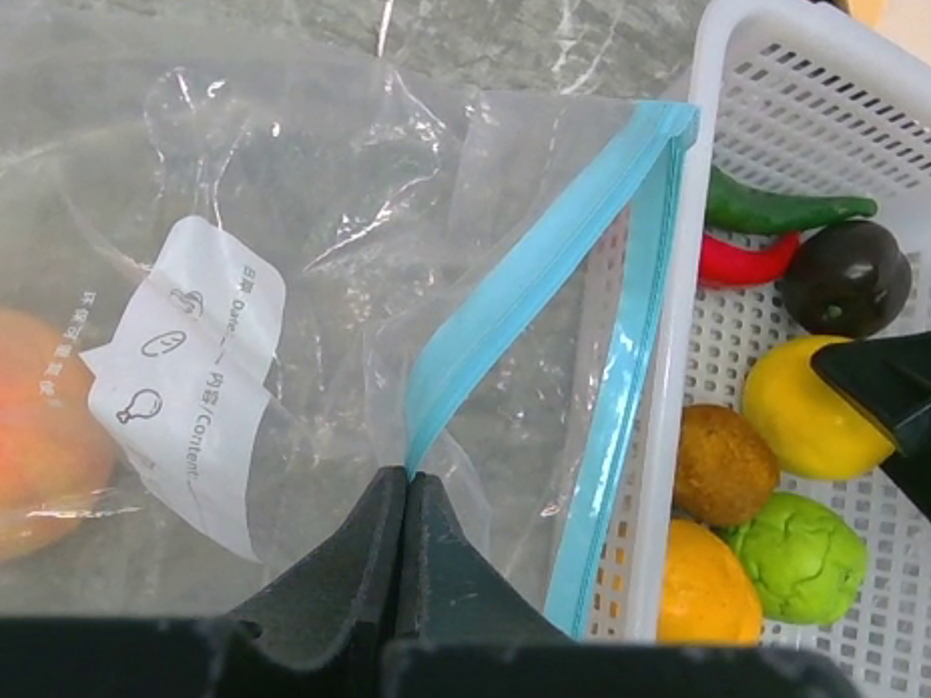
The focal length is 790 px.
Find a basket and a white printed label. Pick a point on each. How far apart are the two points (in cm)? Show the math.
Basket: pixel (815, 109), depth ≈ 36.9 cm
White printed label: pixel (177, 392), depth ≈ 29.3 cm
Difference across the image ≈ 30.7 cm
Depth difference = 36.9 − 29.3 = 7.6 cm
Distance = √(difference across the image² + depth difference²) = √(30.7² + 7.6²) = 31.6 cm
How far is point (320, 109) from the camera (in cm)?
32.4
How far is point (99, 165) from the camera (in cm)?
28.3
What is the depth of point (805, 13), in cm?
31.3
